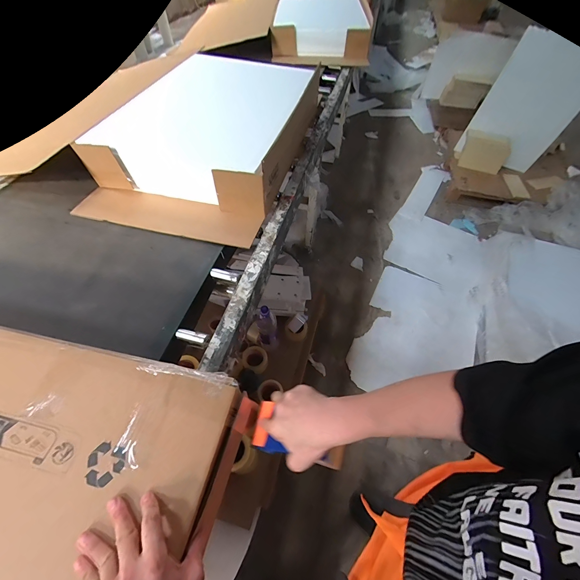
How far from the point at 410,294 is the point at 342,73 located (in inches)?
55.16

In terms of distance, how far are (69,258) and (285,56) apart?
1859 millimetres

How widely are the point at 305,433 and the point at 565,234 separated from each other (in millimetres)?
2420

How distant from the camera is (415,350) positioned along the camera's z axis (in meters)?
1.46

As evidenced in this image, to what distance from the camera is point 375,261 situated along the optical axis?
197.4cm

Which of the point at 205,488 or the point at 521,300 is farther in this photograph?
the point at 521,300

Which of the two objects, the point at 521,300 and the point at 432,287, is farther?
the point at 432,287

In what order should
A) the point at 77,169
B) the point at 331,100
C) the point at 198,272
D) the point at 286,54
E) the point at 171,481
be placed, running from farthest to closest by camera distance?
1. the point at 286,54
2. the point at 331,100
3. the point at 77,169
4. the point at 198,272
5. the point at 171,481

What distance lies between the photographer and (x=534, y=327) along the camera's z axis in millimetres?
1199

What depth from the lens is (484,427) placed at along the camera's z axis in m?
0.32

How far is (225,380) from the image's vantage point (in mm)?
464

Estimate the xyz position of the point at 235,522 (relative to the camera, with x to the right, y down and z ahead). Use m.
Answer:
(-0.191, 0.818, 1.013)

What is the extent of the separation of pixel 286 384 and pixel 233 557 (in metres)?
0.62

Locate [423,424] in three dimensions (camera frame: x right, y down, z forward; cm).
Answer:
(16.4, 16.5, 35.4)

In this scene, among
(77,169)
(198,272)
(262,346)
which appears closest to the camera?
(198,272)

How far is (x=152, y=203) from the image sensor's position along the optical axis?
95.4 centimetres

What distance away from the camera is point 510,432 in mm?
284

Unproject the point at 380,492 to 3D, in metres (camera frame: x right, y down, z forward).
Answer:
(0.384, 0.862, 1.227)

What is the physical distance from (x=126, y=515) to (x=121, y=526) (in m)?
0.01

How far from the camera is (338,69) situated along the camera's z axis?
1.76 metres

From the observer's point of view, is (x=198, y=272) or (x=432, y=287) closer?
(x=198, y=272)

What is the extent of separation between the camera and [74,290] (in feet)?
2.41

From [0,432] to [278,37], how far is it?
225.7 cm
